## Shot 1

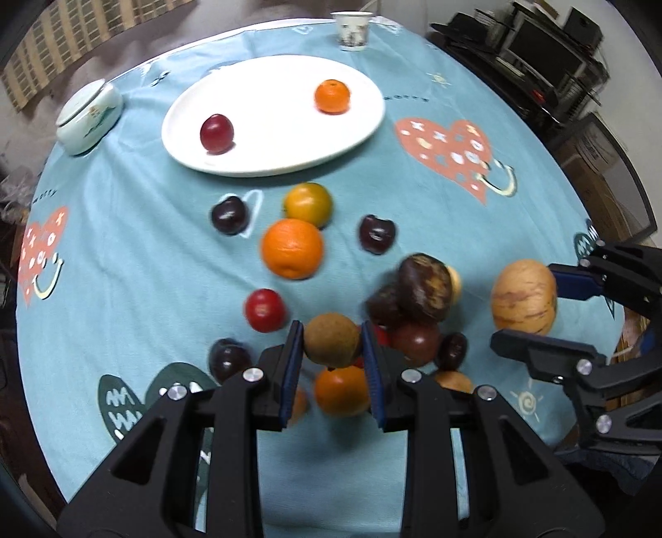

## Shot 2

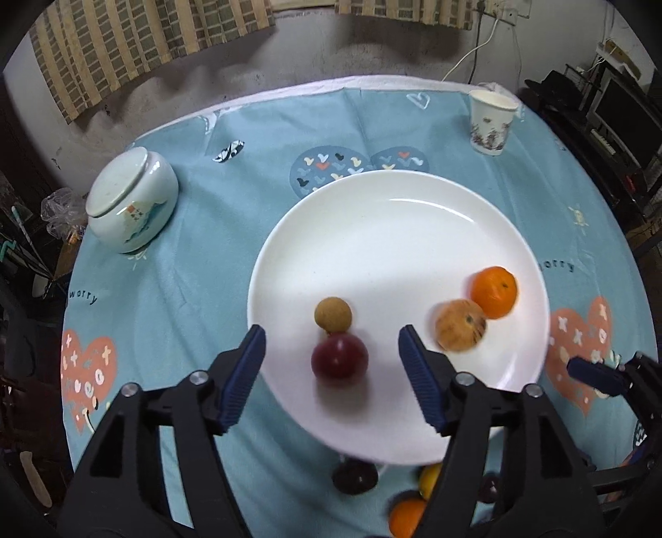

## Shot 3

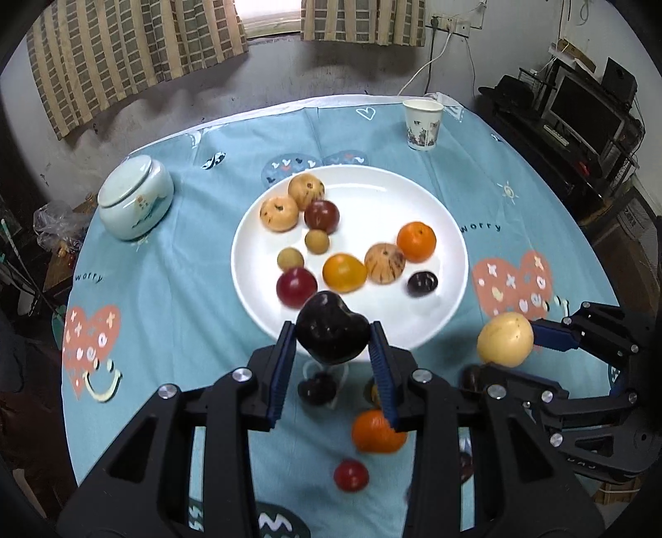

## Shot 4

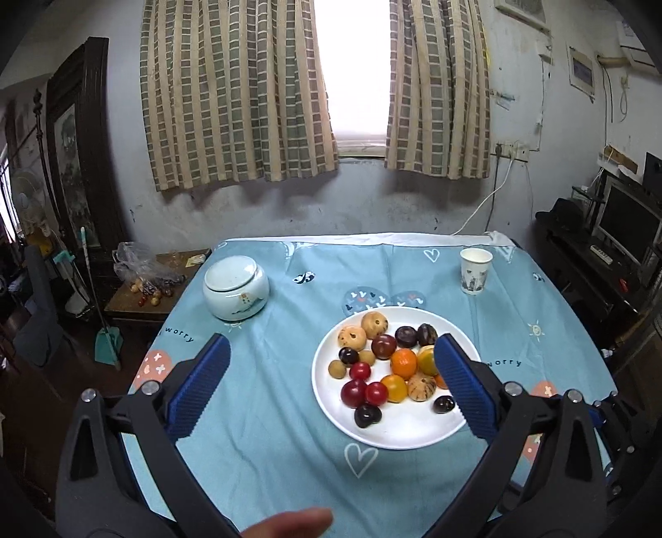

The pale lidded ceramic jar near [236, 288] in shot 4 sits forty-three centimetres from the camera.
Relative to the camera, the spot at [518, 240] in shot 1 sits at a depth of twenty-three centimetres.
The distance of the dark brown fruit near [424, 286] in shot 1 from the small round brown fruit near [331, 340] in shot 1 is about seven centimetres.
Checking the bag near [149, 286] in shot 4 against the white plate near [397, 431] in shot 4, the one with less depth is the white plate.
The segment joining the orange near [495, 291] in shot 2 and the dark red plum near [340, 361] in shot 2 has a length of thirteen centimetres.
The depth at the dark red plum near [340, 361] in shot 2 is fifteen centimetres.
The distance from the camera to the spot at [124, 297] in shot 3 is twenty-five centimetres.
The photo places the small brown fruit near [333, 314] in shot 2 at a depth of eighteen centimetres.
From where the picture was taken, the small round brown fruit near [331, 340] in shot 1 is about eleven centimetres away.
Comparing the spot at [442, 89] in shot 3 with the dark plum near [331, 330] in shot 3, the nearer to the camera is the dark plum near [331, 330] in shot 3.
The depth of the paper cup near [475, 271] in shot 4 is forty-five centimetres.
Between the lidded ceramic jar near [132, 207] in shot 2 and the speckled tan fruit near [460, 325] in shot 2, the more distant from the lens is the lidded ceramic jar.
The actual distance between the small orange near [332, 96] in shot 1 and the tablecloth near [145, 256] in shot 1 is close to twenty-five centimetres.
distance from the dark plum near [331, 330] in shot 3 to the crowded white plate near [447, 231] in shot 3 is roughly twenty-three centimetres
